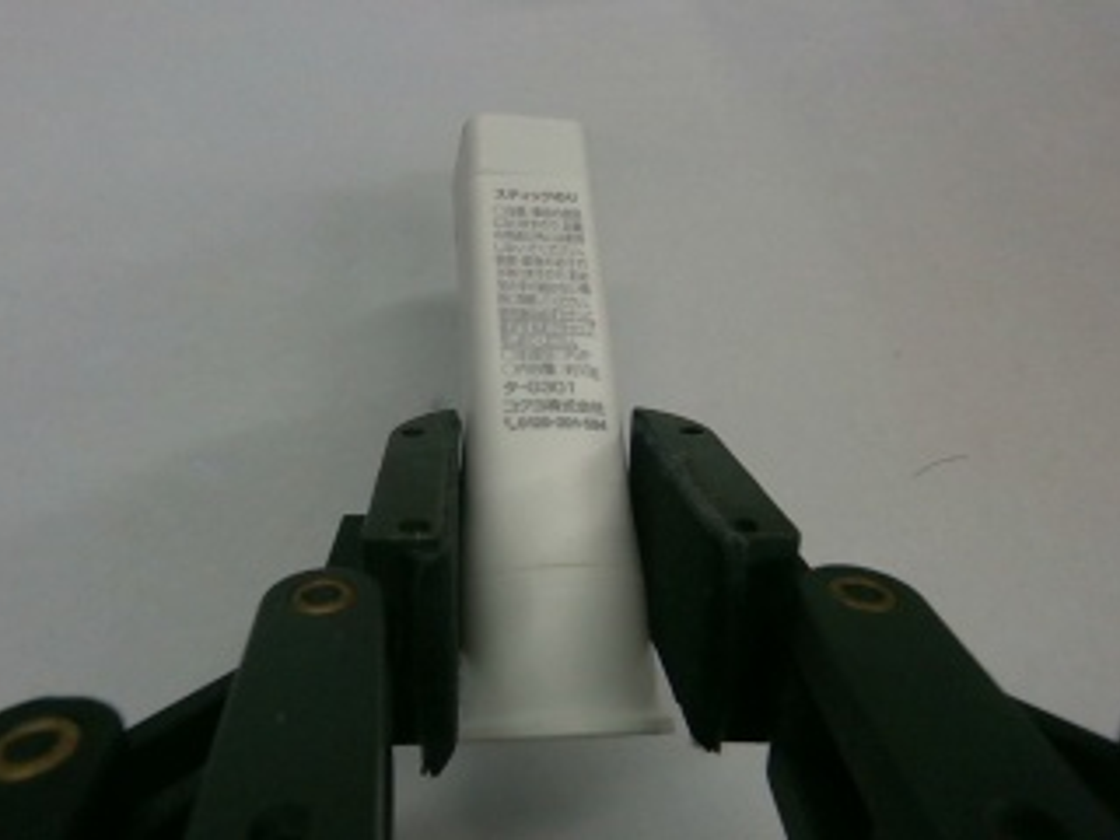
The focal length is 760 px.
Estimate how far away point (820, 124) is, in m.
0.186
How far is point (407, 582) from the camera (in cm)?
6.5
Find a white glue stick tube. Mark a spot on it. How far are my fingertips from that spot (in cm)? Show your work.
Where the fingertips would meet: at (551, 464), depth ≈ 11.2 cm
White glue stick tube: at (558, 659), depth ≈ 7.6 cm
Ahead = object depth − fingertip depth = 7.6 − 11.2 = -3.6 cm
Right of the fingertips ≈ -0.3 cm
Down from the fingertips ≈ 1.8 cm
Straight-line distance = √(ahead² + right² + down²) = √((-3.6)² + (-0.3)² + 1.8²) = 4.0 cm
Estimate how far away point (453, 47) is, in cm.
17.3
